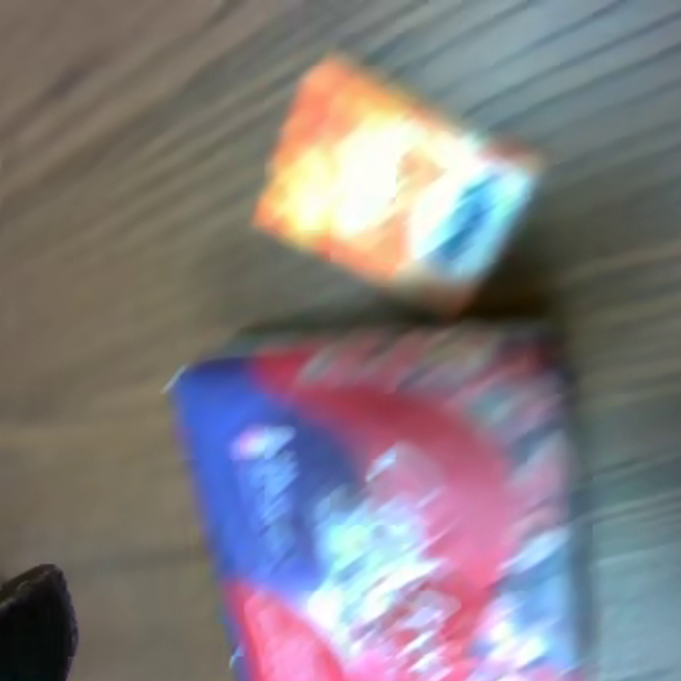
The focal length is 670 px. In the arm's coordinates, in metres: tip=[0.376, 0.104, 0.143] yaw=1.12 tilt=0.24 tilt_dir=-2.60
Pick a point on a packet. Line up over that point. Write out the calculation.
Packet: pixel (376, 437)
Spot straight below the gripper: (459, 395)
Gap right in the picture ≈ -0.023 m
Gap up in the picture ≈ -0.014 m
Picture right, in the arm's axes = (cos(yaw), sin(yaw)) = (cos(1.12), sin(1.12)) = (0.436, 0.900)
Picture up, in the arm's axes = (-sin(yaw), cos(yaw)) = (-0.900, 0.436)
Move = gap right × picture right + gap up × picture up = -0.023 × (0.436, 0.900) + (-0.014) × (-0.900, 0.436) = (0.003, -0.027) m
New position = tip + move = (0.376, 0.104) + (0.003, -0.027) = (0.379, 0.077) m
Length of the move = √(0.003² + (-0.027)²) = 0.027 m
Lined up before moving (within 0.02 m)? 0.027 ≥ 0.02, so no
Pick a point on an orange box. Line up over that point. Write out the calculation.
Orange box: pixel (398, 193)
Spot straight below the gripper: (459, 395)
Gap right in the picture ≈ -0.025 m
Gap up in the picture ≈ 0.051 m
Picture right, in the arm's axes = (cos(yaw), sin(yaw)) = (cos(1.12), sin(1.12)) = (0.436, 0.900)
Picture up, in the arm's axes = (-sin(yaw), cos(yaw)) = (-0.900, 0.436)
Move = gap right × picture right + gap up × picture up = -0.025 × (0.436, 0.900) + 0.051 × (-0.900, 0.436) = (-0.057, 0.000) m
New position = tip + move = (0.376, 0.104) + (-0.057, 0.000) = (0.319, 0.104) m
Length of the move = √((-0.057)² + 0.000²) = 0.057 m
Lined up before moving (within 0.02 m)? 0.057 ≥ 0.02, so no
